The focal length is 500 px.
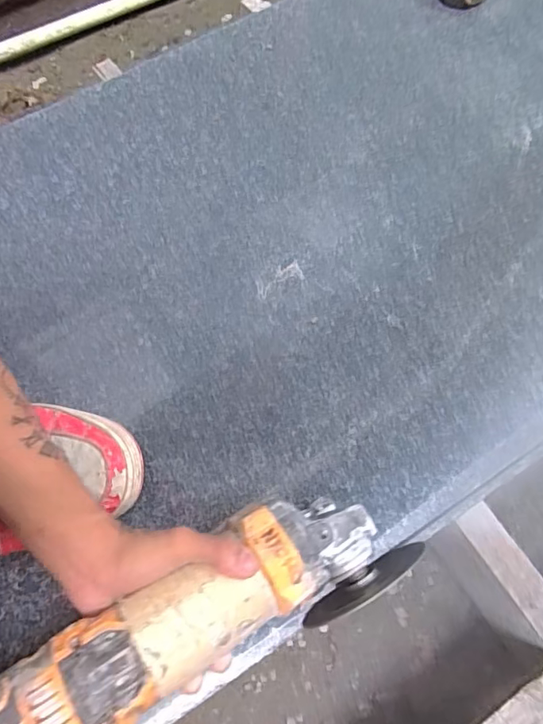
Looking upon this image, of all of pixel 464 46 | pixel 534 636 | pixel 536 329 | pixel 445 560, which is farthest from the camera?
pixel 464 46

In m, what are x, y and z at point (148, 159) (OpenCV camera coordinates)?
(-0.145, -0.236, 0.574)

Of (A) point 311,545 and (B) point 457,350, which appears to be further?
(B) point 457,350

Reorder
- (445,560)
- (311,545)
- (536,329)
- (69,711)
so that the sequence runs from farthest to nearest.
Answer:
(445,560), (536,329), (311,545), (69,711)

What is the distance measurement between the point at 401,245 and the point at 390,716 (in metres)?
0.48

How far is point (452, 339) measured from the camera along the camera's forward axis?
0.49 m

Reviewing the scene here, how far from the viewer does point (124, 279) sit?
1.680ft

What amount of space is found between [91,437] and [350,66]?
21.78 inches

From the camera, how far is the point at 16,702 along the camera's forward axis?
0.919 ft

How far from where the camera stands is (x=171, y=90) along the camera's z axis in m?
0.62

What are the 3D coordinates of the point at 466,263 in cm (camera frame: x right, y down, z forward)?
(19.8, -10.1, 51.9)

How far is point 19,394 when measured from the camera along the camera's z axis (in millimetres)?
319

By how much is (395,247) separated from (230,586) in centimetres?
36.8

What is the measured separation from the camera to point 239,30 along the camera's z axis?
2.182ft

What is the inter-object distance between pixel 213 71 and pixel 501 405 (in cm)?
52.2

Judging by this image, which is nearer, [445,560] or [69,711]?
[69,711]

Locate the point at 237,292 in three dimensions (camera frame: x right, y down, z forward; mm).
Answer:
(-35, -71, 508)

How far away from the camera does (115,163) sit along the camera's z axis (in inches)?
22.51

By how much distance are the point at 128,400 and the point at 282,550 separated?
212 mm

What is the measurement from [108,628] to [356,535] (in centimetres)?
17.3

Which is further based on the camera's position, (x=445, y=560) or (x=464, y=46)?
(x=464, y=46)

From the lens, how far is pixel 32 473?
0.31 m

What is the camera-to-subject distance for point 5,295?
1.666 feet
